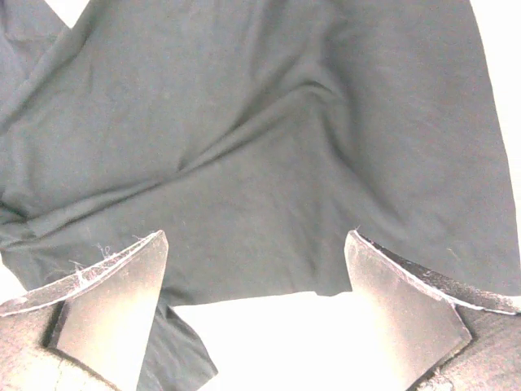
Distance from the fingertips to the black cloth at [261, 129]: 19.6 centimeters.
